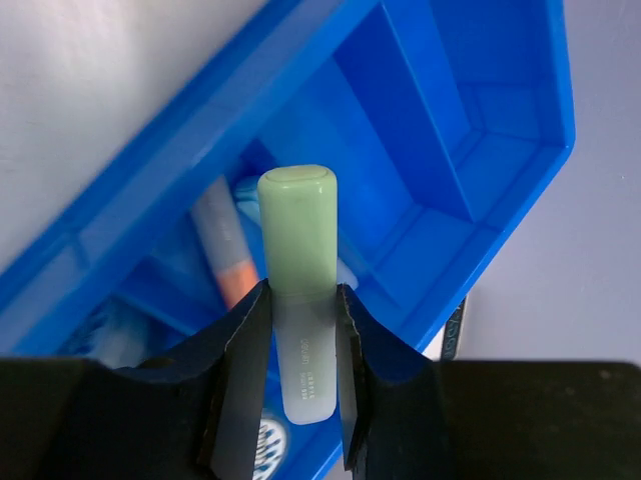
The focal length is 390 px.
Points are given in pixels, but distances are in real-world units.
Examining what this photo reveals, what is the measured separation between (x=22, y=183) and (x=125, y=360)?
0.091 metres

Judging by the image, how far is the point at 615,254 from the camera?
1.038ft

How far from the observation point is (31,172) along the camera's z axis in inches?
6.68

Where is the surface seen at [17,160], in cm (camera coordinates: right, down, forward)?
(-12.9, -3.7, 16.5)

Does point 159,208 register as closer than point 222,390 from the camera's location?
No

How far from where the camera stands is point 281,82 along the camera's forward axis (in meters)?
0.132

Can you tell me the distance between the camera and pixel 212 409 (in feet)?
0.210

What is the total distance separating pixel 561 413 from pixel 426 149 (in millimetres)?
232

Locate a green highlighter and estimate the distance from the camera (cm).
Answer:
(298, 230), 12.7 cm

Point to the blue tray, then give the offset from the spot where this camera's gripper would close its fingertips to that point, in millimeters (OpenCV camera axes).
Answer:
(565, 90), offset (161, -115, 96)

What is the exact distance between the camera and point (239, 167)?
0.220 m

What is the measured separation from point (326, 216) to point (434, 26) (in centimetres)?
20.8

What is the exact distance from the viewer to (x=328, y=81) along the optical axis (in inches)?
9.25

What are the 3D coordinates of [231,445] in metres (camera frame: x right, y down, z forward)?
(-0.017, 0.039, 0.077)

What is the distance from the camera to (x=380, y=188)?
29.2cm

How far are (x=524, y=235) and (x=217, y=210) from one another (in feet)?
1.001

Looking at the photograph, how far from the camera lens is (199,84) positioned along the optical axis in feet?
0.593

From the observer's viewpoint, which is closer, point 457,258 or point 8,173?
point 8,173

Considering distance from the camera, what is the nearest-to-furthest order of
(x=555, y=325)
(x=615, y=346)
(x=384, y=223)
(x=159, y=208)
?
(x=159, y=208), (x=384, y=223), (x=615, y=346), (x=555, y=325)
